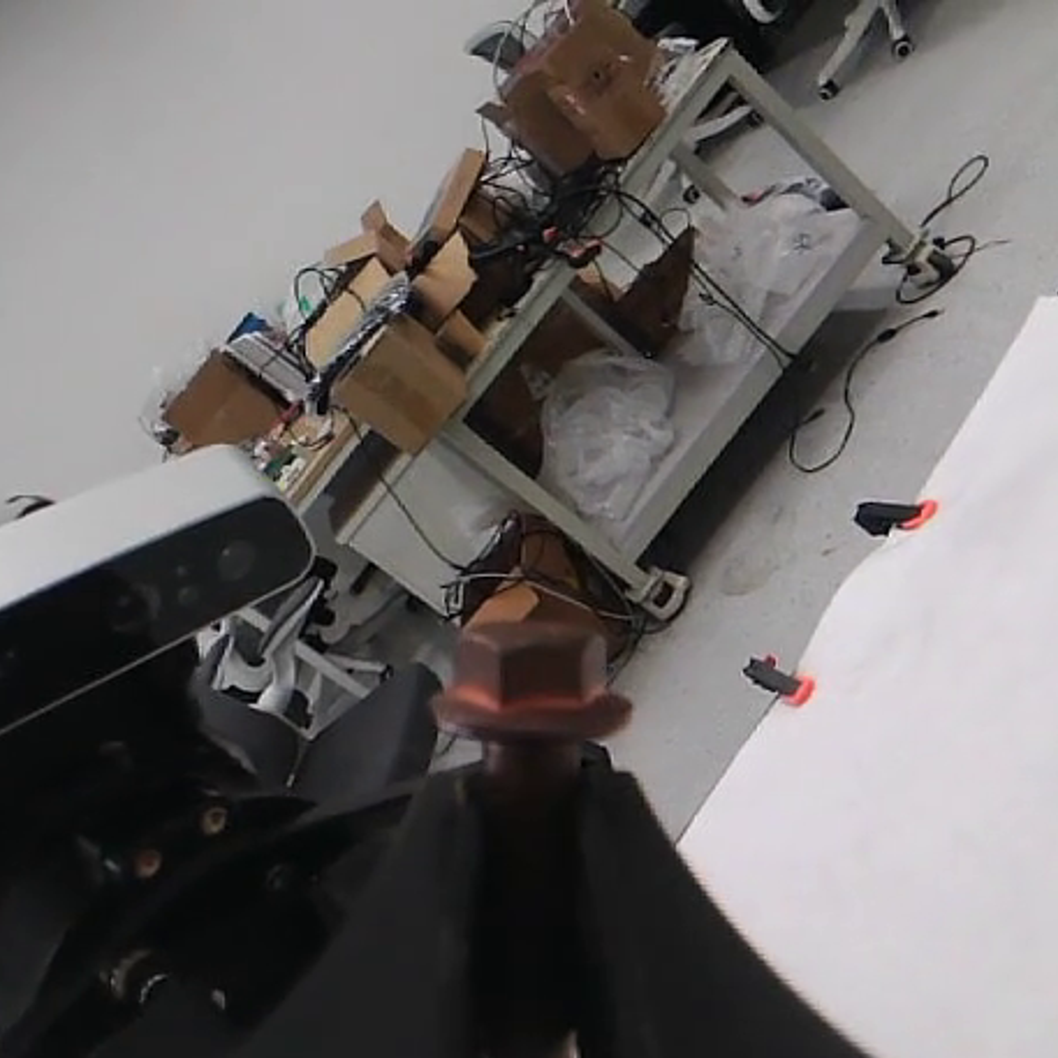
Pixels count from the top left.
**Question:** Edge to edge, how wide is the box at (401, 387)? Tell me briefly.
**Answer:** The span of the box at (401, 387) from edge to edge is 0.18 m.

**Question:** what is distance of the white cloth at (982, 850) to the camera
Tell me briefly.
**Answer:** The white cloth at (982, 850) is at a depth of 0.48 m.

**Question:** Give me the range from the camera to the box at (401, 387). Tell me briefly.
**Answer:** From the viewpoint of this photo, the box at (401, 387) is 1.97 m away.

